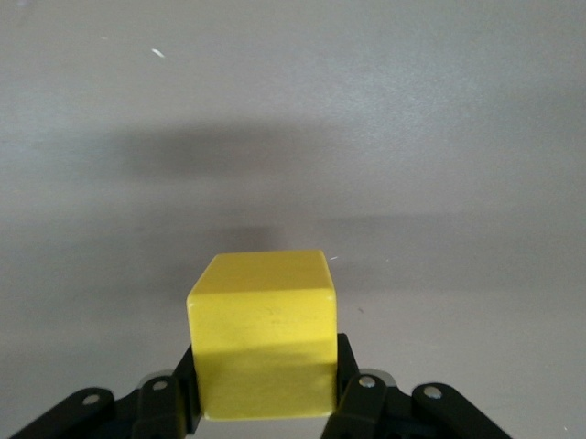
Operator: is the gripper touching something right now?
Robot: yes, it looks like it
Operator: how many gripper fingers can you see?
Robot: there are two gripper fingers in view.
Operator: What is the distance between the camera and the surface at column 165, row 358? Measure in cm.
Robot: 25.3
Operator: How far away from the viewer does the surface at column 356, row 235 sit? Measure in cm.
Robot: 22.9
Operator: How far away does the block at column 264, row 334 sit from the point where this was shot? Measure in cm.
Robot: 11.7
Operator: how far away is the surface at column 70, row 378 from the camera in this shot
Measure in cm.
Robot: 25.9
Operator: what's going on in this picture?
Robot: a black two-fingered gripper is holding a yellow block in front of a plain grey surface.
